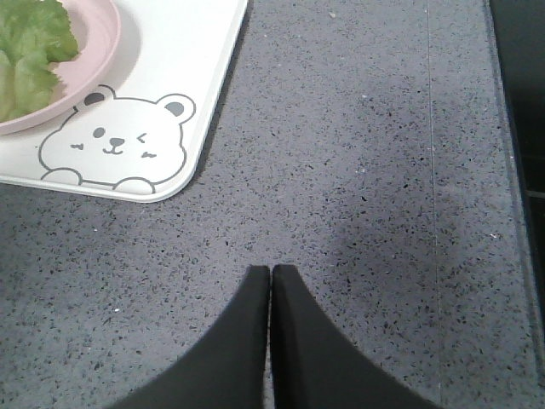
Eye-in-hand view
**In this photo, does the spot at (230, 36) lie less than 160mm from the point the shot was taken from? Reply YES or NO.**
NO

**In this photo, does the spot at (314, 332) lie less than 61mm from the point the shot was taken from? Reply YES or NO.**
NO

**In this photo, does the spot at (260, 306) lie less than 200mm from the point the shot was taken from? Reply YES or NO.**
YES

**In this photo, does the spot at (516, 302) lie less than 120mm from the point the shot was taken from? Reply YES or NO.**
NO

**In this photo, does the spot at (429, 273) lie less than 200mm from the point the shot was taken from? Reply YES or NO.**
NO

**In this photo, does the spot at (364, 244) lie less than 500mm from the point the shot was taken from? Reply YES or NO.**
YES

